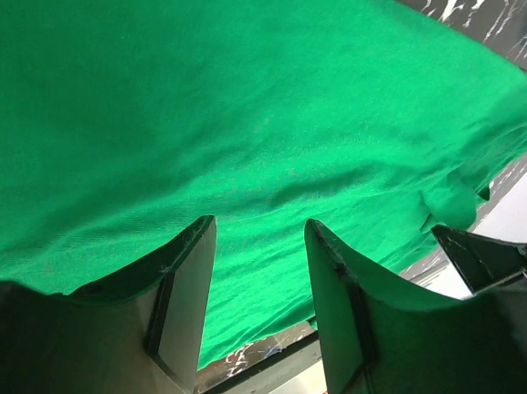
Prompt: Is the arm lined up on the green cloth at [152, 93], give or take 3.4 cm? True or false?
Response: false

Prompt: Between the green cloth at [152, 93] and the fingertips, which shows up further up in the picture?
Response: the green cloth at [152, 93]

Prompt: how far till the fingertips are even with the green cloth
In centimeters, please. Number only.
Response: 1.8

